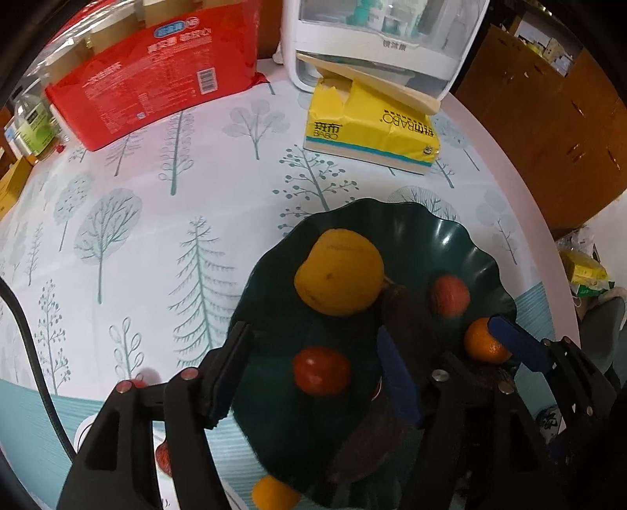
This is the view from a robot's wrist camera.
**The spot at pixel (415, 76) closer than 0.4 meters to the lens? True or false?**
True.

**Compute the depth of the spot at pixel (401, 288) in camera coordinates. [m]**
~0.15 meters.

**Which has more distance from the camera: the spot at pixel (254, 416) or the spot at pixel (364, 166)?**
The spot at pixel (364, 166).

**Give me the range from the camera to the spot at pixel (301, 61). [m]**
~0.22 meters.

**camera to the spot at pixel (346, 303) distance pls
[m]**
~0.14 meters.

**Say how far the spot at pixel (346, 303) is from the spot at pixel (425, 145). [m]**
~0.17 meters.

**At what distance from the camera does the spot at pixel (425, 145) appear, in m?**
~0.19 meters.

**Give me the direct distance from the spot at pixel (254, 416) to the spot at pixel (401, 288). [m]**
~0.12 meters.

